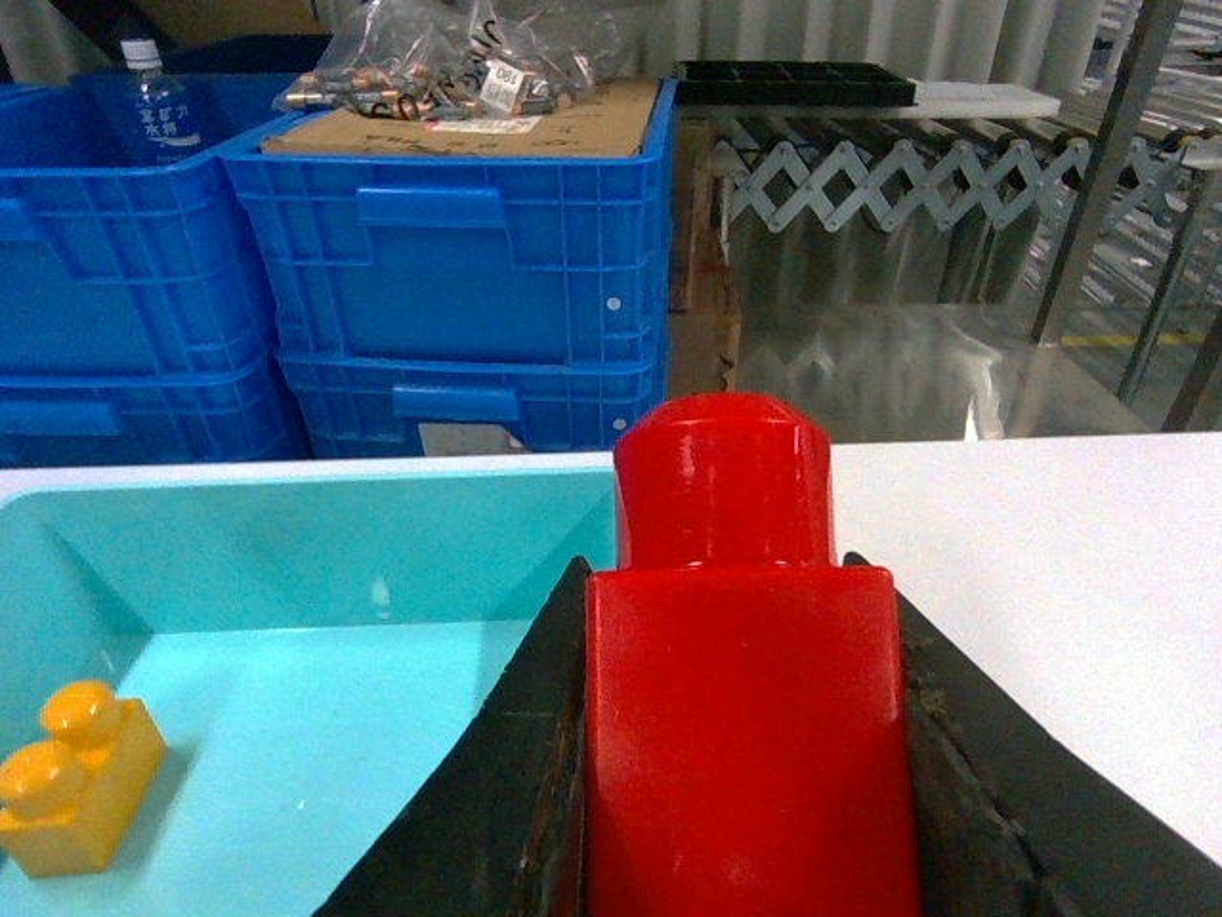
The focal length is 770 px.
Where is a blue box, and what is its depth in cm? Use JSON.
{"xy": [468, 258], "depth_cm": 57.2}
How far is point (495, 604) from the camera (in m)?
0.43
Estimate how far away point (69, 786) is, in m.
0.30
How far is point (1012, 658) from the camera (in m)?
0.44
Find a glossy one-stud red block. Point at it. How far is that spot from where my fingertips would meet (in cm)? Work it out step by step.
Where the fingertips would meet: pixel (690, 651), depth ≈ 10.1 cm
Glossy one-stud red block: pixel (749, 749), depth ≈ 7.4 cm
Ahead = object depth - fingertip depth = 7.4 - 10.1 = -2.7 cm
Right of the fingertips ≈ 0.3 cm
Down from the fingertips ≈ 0.4 cm
Distance = √(ahead² + right² + down²) = √((-2.7)² + 0.3² + 0.4²) = 2.7 cm
